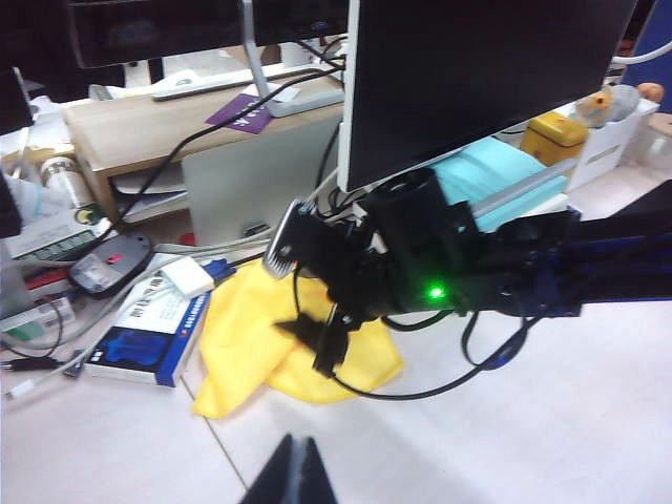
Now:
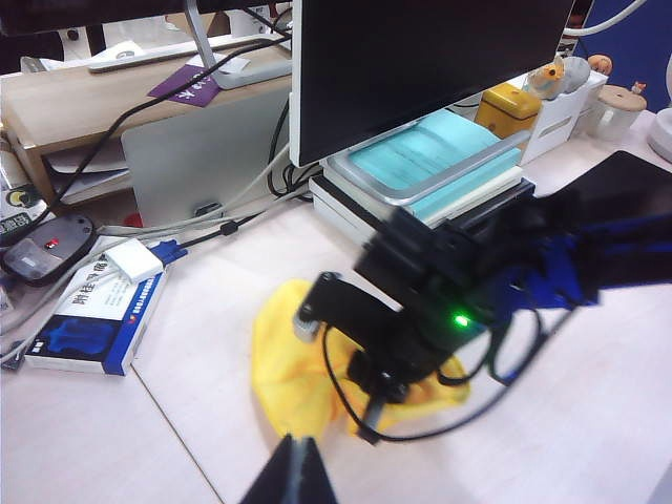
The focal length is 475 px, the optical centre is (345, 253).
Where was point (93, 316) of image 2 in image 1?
[149, 329]
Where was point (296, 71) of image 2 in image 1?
[348, 100]
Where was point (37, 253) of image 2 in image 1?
[99, 268]
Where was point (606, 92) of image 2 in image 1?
[657, 120]
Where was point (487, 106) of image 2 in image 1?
[533, 134]
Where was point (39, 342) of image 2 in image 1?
[98, 352]
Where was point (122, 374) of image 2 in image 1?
[172, 385]
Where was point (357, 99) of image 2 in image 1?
[404, 127]
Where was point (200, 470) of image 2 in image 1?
[243, 483]
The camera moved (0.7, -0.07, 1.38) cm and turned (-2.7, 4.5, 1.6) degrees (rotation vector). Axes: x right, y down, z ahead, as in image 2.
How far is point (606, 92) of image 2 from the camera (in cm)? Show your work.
Same point in image 1: (657, 120)
Lens distortion: small
With the camera's turn undone = (657, 120) rotated by (2.7, -4.5, -1.6) degrees = (606, 94)
Disparity in y = 94 - 92 = 2 px, too small to triangulate
Estimated depth ≈ 92.5 cm
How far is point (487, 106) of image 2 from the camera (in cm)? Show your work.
Same point in image 1: (533, 134)
Lens distortion: small
With the camera's turn undone = (533, 134) rotated by (2.7, -4.5, -1.6) degrees = (490, 109)
Disparity in x = 490 - 487 = 3 px, too small to triangulate
Estimated depth ≈ 78.4 cm
